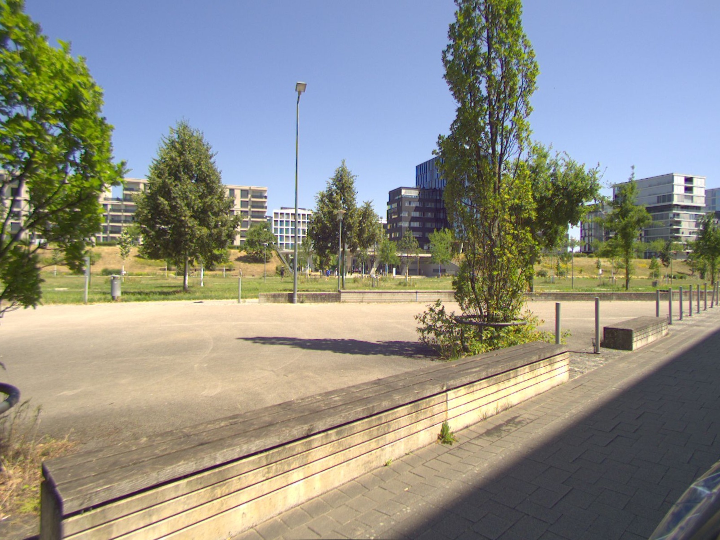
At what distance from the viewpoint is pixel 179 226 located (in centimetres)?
2006

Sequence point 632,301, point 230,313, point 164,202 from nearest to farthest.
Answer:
point 230,313 → point 632,301 → point 164,202

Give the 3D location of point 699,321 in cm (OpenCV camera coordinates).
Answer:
(957, 139, 1295)

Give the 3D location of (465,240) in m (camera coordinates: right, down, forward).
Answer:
(1.77, -0.49, 7.57)

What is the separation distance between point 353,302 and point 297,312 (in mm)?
3471

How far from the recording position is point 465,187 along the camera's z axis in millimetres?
7642

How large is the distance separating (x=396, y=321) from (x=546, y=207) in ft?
41.8

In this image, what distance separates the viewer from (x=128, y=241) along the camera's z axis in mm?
39295

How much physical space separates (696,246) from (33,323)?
5206cm

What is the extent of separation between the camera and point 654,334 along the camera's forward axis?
31.0ft

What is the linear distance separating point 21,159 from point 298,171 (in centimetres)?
1383

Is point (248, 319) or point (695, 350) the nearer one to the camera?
point (695, 350)

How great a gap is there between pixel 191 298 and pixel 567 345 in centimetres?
1404

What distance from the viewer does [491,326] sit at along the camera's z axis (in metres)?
7.50

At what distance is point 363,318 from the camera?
40.2ft

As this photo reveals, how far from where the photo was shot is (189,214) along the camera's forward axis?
64.7 feet

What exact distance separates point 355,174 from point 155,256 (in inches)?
513

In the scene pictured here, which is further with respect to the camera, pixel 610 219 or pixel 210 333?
pixel 610 219

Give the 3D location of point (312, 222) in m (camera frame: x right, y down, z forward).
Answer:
(-2.98, -2.88, 27.70)

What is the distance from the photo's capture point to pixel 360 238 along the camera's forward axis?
93.4ft

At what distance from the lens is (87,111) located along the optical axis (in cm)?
264

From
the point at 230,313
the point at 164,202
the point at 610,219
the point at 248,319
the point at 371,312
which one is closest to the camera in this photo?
the point at 248,319

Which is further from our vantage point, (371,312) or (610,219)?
(610,219)
